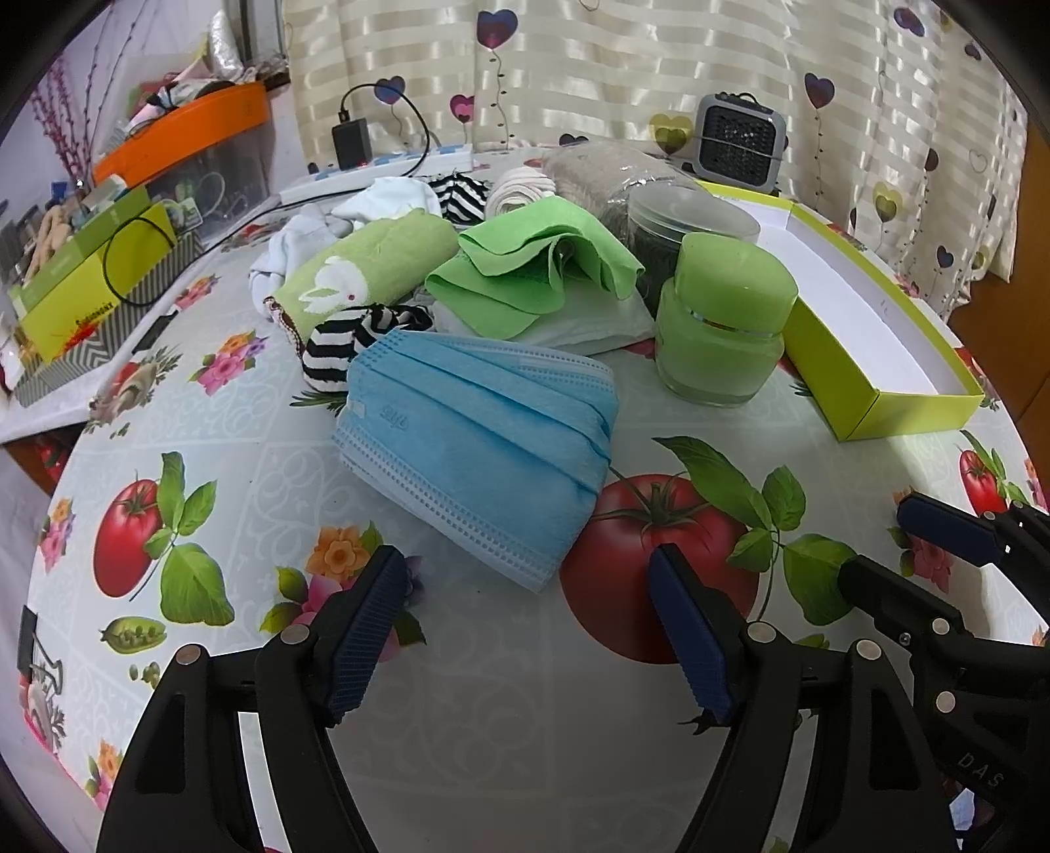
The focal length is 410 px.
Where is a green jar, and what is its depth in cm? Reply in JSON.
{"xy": [722, 322], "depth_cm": 12.9}
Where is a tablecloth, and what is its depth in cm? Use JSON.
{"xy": [217, 420], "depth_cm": 16.5}
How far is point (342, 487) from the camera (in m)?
0.141
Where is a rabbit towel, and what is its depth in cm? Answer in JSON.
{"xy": [368, 272], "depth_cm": 18.8}
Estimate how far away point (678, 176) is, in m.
0.191
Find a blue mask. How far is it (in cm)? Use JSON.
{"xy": [482, 439], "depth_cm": 11.0}
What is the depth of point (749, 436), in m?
0.152
